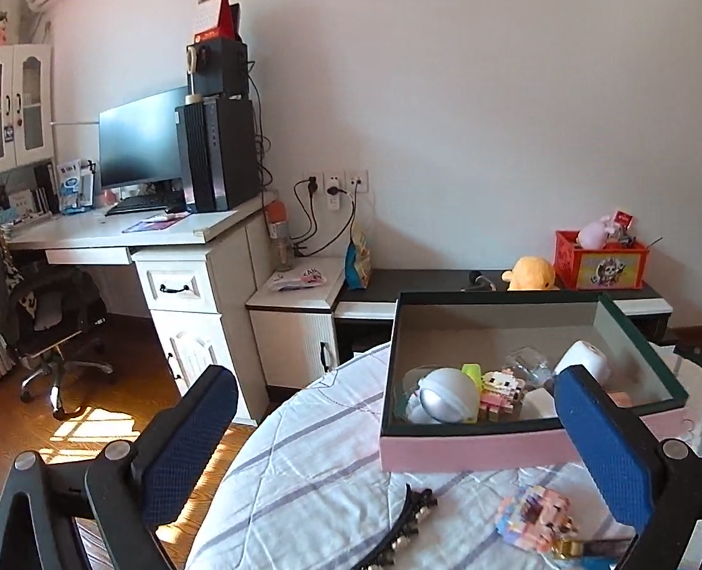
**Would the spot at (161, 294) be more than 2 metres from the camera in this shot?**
nope

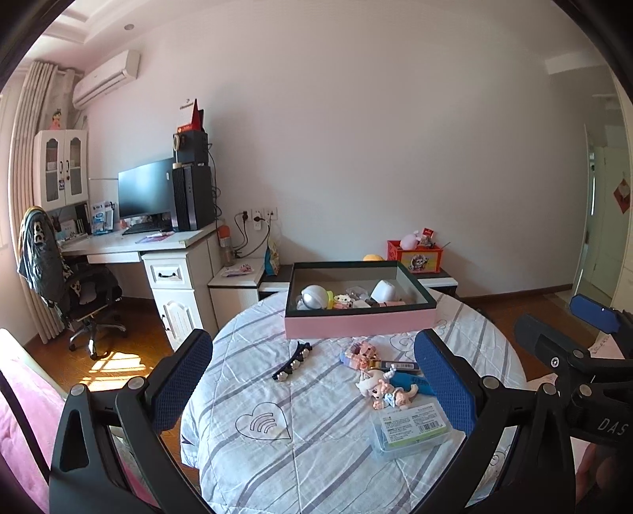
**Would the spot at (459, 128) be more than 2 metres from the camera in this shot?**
nope

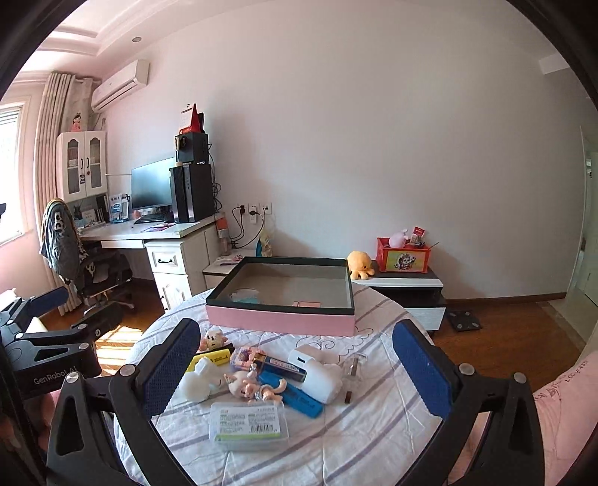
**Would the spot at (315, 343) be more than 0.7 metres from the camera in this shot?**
nope

